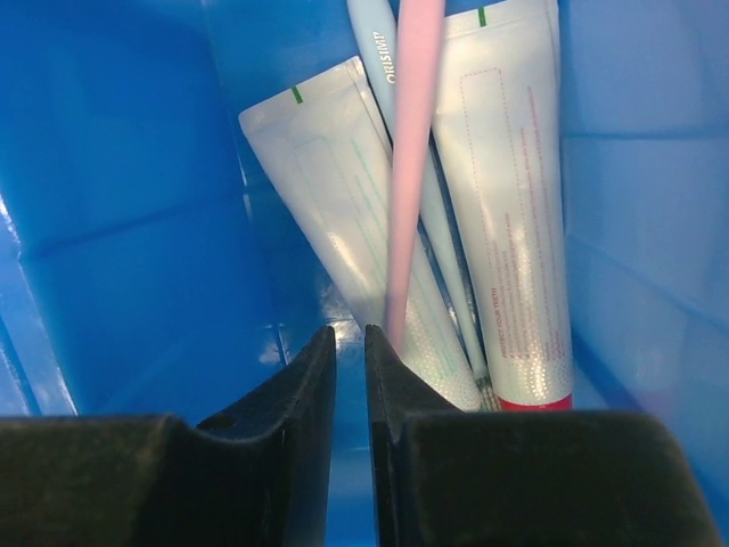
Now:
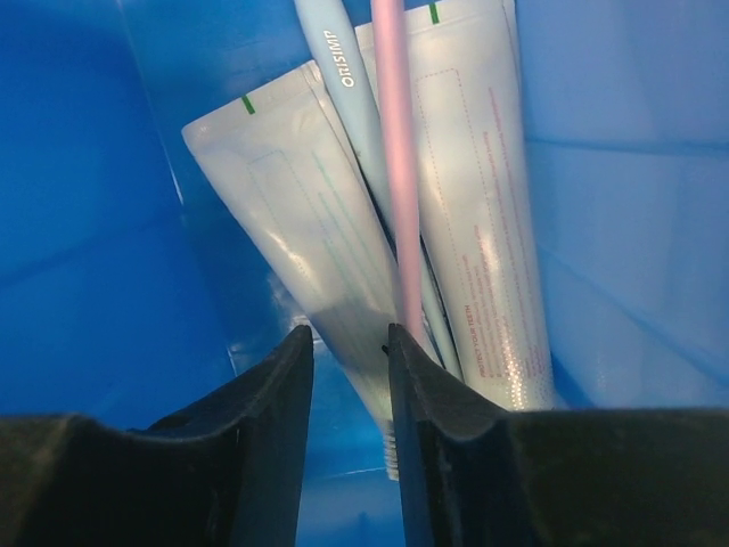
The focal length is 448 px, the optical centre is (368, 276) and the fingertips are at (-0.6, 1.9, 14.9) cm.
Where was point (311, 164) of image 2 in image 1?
[350, 150]
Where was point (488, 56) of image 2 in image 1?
[529, 57]
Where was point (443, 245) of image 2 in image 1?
[475, 230]
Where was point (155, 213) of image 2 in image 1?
[223, 189]
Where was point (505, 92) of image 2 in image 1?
[543, 91]
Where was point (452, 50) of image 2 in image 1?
[496, 51]
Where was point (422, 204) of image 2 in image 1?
[457, 192]
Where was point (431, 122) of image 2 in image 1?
[471, 117]
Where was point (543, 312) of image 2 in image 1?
[566, 300]
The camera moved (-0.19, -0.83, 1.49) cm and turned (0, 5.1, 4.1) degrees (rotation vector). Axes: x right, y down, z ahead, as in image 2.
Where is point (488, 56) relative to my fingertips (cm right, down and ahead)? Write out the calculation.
Same point in image 1: (529, 57)
Lens distortion: small, but the shift is too small to rely on once the turn is undone
Depth by eye ≈ 13.8 cm
Right of the camera = (x - centre x) · depth / focal length = (488 - 368) · 13.8 / 448 = 3.7 cm
Down from the camera = (y - centre y) · depth / focal length = (56 - 276) · 13.8 / 448 = -6.8 cm
Offset = (right, down, depth) - fingertips = (3.7, -6.8, 13.8) - (-0.6, 1.9, 14.9) = (4.3, -8.7, -1.1) cm
Between the fingers? no
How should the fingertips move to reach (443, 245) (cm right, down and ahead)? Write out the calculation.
Same point in image 1: (475, 230)
Lens distortion: small
Without the rotation = (475, 230) rotated by (0, -5.1, -4.1) degrees = (430, 225)
Disparity in y = 225 - 245 = -20 px
Pixels from centre = 225 - 276 = -51 px
Depth = (focal length · move down - pixels from centre · move ahead) / disparity = (448 · (-0.83) - (-51) · 1.49) / (-20) = (-371.84 - (-75.99)) / (-20) = -295.85 / (-20) = 14.8 cm
Right of the camera = (x - centre x) · depth / focal length = (443 - 368) · 14.8 / 448 = 2.5 cm
Down from the camera = (y - centre y) · depth / focal length = (245 - 276) · 14.8 / 448 = -1.0 cm
Offset = (right, down, depth) - fingertips = (2.5, -1.0, 14.8) - (-0.6, 1.9, 14.9) = (3.1, -2.9, -0.1) cm
Between the fingers? no
